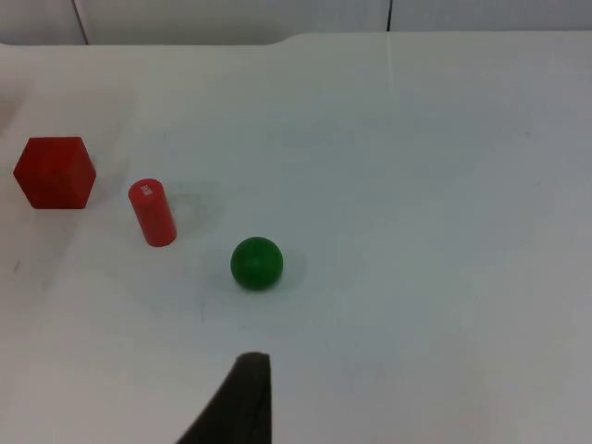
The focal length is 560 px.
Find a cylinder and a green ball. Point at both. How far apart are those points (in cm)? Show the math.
Cylinder: at (153, 211), depth ≈ 47.3 cm
Green ball: at (256, 264), depth ≈ 45.3 cm
Offset across the image ≈ 9.8 cm
Depth offset = 47.3 - 45.3 = 2.0 cm
Total distance = √(offset across the image² + depth offset²) = √(9.8² + 2.0²) = 10.0 cm
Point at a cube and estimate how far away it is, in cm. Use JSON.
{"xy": [55, 172], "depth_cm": 50.6}
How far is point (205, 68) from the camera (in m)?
0.692
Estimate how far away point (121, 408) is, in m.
0.410
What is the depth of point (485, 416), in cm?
39.8
